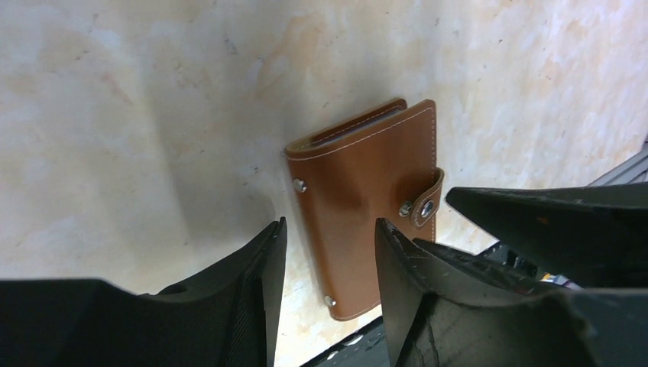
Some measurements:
Q1. Camera-wise, the spot at x=36, y=159 or the spot at x=552, y=116, which is closer?
A1. The spot at x=36, y=159.

Q2. Estimate depth: the spot at x=124, y=203. In centimeters, please. A rough figure will do. Don't use digits.
A2. Eleven centimetres.

Q3. Straight-line distance, the spot at x=53, y=194 to the spot at x=36, y=159 (centimeters)? A rough figure will do. Don't use digits.
A3. One centimetre.

Q4. Please report the distance between the lens and the spot at x=53, y=194. In centimeters, please. A rough figure will do. Don't use digits.
A4. Ten centimetres.

